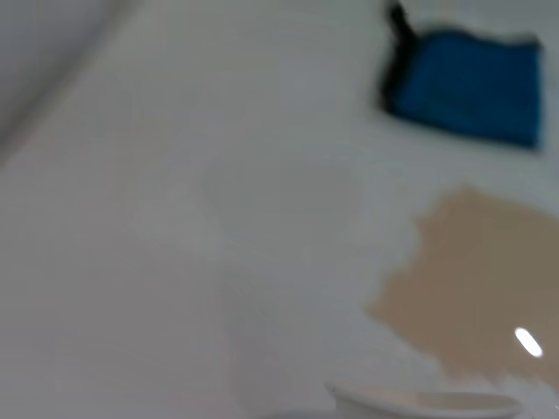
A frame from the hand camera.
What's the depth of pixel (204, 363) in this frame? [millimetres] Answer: roughly 283 mm
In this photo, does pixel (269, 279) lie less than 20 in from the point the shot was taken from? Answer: yes
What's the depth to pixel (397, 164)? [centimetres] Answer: roughly 36.6 cm
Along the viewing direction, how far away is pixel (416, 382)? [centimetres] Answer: roughly 27.8 cm
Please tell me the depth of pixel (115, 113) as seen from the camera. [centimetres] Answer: roughly 39.1 cm
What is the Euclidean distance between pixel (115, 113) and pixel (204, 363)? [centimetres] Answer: roughly 20.2 cm
